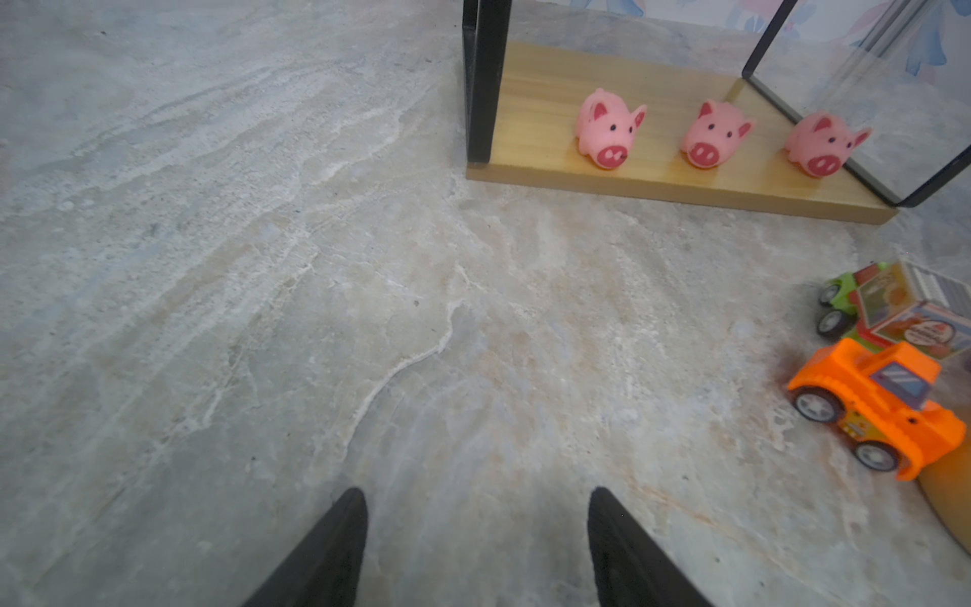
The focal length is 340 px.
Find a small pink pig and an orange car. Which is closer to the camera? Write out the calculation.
Small pink pig: pixel (608, 125), depth ~ 19.2 cm
Orange car: pixel (861, 390), depth ~ 12.5 cm
Compare the depths: 12.5 < 19.2
Closer: orange car
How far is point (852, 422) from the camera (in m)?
0.127
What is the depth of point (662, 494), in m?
0.114
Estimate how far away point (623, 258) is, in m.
0.181
